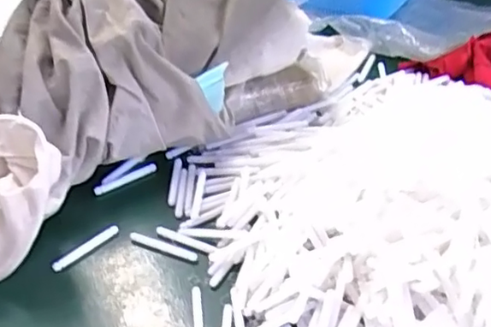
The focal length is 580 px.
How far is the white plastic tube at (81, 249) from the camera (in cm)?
45.5
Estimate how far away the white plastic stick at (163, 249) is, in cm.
45.9
